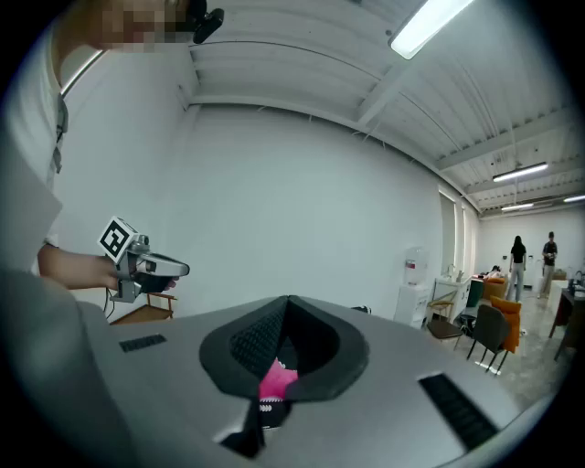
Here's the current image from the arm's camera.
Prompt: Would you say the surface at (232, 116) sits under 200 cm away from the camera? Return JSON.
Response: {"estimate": true}

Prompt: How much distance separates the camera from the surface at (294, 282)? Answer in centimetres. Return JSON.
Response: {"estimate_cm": 121.3}

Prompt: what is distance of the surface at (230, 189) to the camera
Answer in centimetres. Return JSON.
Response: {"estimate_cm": 115.0}

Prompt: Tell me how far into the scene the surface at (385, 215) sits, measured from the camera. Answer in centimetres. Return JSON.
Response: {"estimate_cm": 146.6}

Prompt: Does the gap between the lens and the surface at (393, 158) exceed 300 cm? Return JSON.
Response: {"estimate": false}

